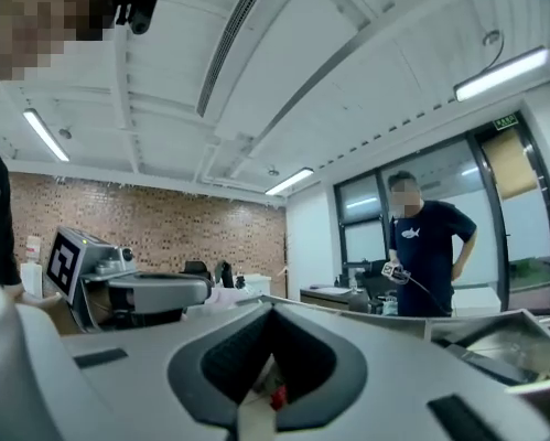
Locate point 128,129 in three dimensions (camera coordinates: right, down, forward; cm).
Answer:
(-202.2, -125.6, 169.7)

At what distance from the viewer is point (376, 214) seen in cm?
265.8

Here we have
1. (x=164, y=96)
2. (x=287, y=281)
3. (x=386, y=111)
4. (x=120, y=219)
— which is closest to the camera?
(x=164, y=96)

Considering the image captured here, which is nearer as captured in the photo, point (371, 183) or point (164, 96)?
point (164, 96)

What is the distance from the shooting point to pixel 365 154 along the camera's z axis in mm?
2547

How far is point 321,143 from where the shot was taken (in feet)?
8.476

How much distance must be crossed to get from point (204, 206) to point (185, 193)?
50.6cm

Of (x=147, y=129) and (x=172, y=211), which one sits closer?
(x=147, y=129)

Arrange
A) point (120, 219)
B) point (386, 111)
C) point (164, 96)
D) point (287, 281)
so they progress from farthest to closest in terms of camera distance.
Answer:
point (287, 281)
point (120, 219)
point (386, 111)
point (164, 96)

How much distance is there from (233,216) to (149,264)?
6.800 ft

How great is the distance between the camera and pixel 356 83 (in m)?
1.453

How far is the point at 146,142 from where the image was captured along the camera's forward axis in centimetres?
219.3

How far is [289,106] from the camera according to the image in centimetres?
161.4

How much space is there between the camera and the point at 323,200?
3322mm

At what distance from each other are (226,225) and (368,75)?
3.619 meters

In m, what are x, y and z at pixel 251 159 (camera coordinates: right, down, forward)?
(-0.381, -1.008, 2.650)

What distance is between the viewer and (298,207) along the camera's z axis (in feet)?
13.225

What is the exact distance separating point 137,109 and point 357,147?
134.22 inches

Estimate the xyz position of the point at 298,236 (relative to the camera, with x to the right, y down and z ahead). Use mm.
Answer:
(549, 381, 3941)

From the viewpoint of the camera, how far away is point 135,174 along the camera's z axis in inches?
110.20

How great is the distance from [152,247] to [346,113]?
4.086m

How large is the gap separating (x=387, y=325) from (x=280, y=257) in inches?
158.73

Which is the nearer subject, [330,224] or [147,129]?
[147,129]
